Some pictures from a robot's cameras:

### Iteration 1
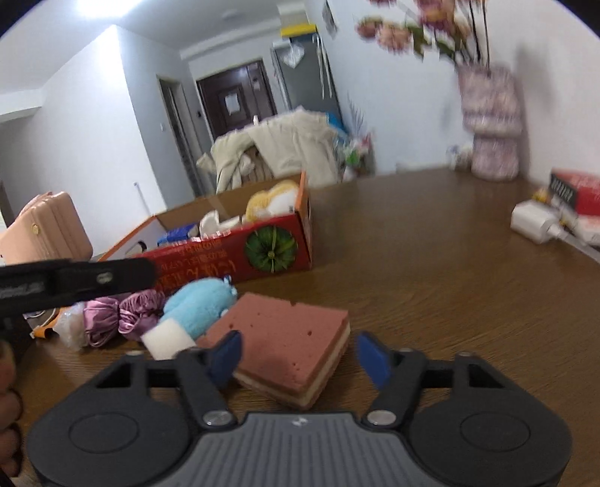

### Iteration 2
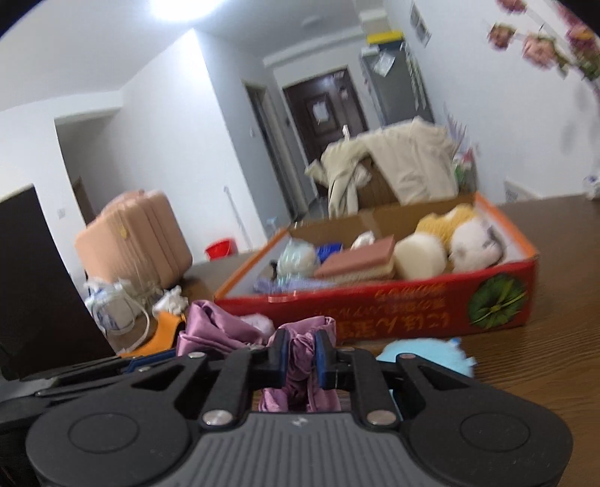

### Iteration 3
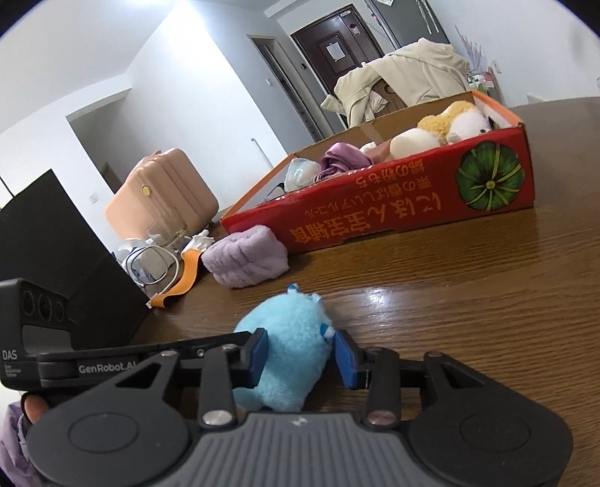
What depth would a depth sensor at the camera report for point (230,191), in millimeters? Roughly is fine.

roughly 3201 mm

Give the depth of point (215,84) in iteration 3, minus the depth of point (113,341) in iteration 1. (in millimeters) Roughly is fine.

2015 mm

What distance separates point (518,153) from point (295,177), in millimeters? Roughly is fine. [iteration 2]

roughly 3434 mm

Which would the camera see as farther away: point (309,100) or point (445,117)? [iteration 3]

point (309,100)

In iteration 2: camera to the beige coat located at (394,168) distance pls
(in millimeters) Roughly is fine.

roughly 938 mm

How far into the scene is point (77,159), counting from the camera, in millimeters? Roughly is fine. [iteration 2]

roughly 3043 mm

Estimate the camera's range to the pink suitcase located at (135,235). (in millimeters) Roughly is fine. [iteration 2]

roughly 516 mm

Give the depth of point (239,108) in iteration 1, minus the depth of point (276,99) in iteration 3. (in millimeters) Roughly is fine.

1251 mm

